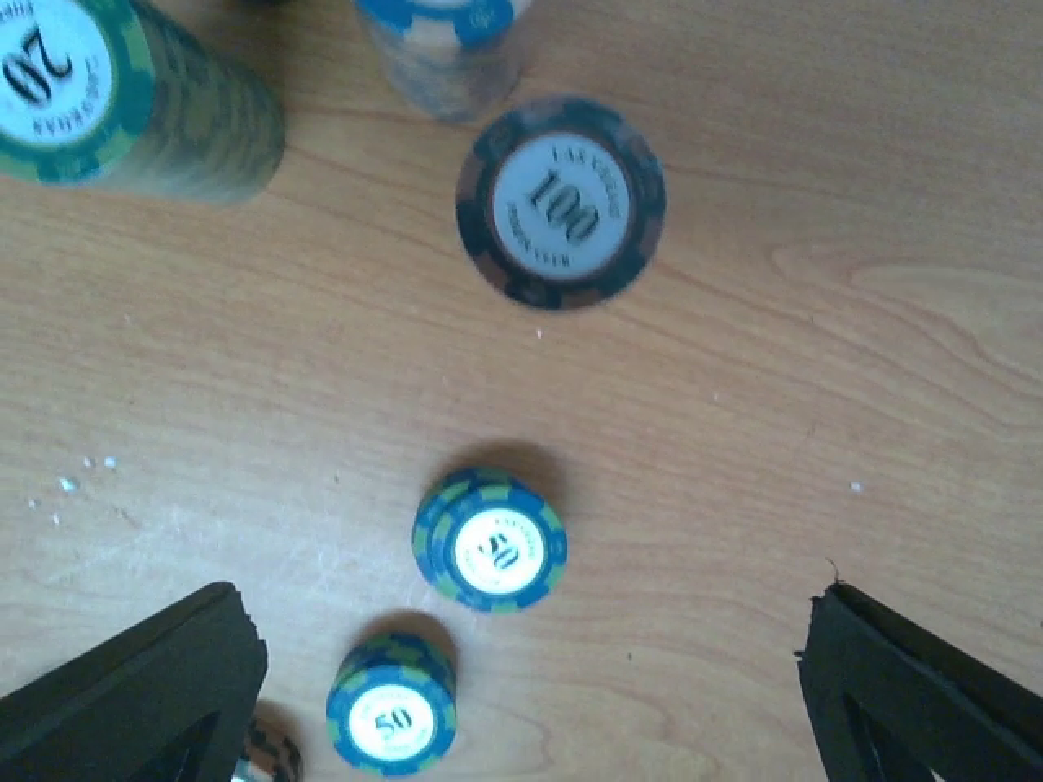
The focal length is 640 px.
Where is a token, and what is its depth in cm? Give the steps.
Pixel: (559, 188)
Endpoints: (561, 96), (561, 308)
Size in the image = 308 − 96 = 212 px
Physical size ≈ 3.9 cm
Distance from the camera = focal length × physical size / size in the image = 640 × 3.9 / 212 = 11.8 cm
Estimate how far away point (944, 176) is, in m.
0.189
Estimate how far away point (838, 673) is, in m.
0.082
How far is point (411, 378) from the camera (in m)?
0.193
